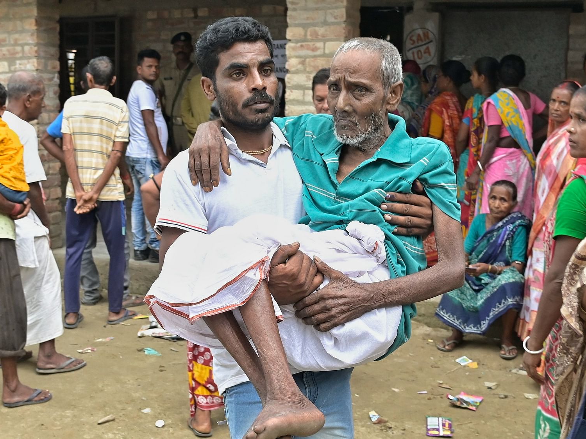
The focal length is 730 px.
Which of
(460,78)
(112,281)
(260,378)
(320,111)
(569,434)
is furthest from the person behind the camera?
(460,78)

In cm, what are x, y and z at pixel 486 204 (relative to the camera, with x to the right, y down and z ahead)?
(167, -13, 627)

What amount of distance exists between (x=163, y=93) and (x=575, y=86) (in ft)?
17.9

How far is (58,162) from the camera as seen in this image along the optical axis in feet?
24.6

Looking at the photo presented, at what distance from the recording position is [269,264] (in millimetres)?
1898

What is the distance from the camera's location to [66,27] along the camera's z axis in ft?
32.5

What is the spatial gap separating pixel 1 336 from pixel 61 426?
2.13 ft

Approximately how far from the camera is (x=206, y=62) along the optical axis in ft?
7.36

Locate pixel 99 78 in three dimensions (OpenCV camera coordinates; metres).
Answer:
(-1.60, -1.17, 6.05)

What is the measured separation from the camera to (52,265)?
196 inches

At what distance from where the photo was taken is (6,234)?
4.43 metres

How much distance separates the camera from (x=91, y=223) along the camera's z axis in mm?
6171

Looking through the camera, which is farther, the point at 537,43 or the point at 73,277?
the point at 537,43

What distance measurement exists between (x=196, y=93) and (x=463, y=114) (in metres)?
2.87

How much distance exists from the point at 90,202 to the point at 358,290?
14.5ft

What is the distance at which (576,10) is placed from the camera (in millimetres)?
7261

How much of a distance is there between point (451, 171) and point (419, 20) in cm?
614

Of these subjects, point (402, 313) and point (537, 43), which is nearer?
point (402, 313)

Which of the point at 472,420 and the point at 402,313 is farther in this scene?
the point at 472,420

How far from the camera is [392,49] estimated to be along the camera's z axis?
2211mm

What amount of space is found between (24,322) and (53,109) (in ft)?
12.0

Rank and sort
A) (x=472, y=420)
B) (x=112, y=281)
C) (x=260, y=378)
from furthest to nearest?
(x=112, y=281) → (x=472, y=420) → (x=260, y=378)

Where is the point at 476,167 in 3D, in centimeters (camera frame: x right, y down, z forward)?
(165, -47, 654)
